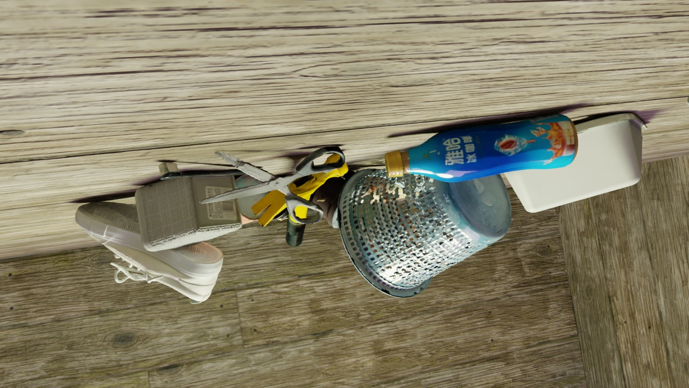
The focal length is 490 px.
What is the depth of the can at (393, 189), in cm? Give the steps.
Opposite edges: (366, 189), (428, 190)
Physical size ≈ 11.7 cm
Size in pixels = sqrt((428 - 366)^2 + (190 - 189)^2) = 62 px
Depth = focal length * physical size / size in pixels = 490 * 11.7 / 62 = 92.5 cm
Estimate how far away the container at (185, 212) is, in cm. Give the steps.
Opposite edges: (138, 219), (237, 202)
Physical size ≈ 13.4 cm
Size in pixels = sqrt((237 - 138)^2 + (219 - 202)^2) = 100 px
Depth = focal length * physical size / size in pixels = 490 * 13.4 / 100 = 65.7 cm
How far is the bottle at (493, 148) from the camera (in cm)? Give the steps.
Opposite edges: (385, 165), (577, 138)
Physical size ≈ 23.1 cm
Size in pixels = sqrt((577 - 385)^2 + (165 - 138)^2) = 194 px
Depth = focal length * physical size / size in pixels = 490 * 23.1 / 194 = 58.3 cm
